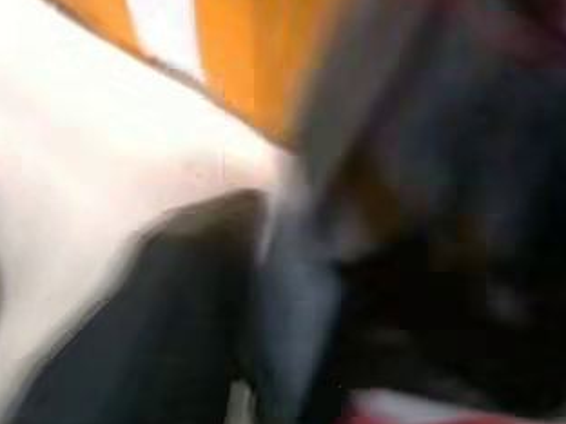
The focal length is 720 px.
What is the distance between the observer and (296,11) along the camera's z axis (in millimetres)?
156

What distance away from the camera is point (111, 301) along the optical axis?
7.1 centimetres

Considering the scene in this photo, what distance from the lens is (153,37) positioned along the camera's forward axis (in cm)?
20.2

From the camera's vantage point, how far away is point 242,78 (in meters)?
0.19

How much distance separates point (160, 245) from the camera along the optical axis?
0.253 ft

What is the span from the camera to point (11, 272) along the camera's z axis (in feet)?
0.63

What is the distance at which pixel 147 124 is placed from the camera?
0.22 m

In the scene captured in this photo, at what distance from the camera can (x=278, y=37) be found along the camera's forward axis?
16.8cm

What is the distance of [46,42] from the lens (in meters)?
0.23
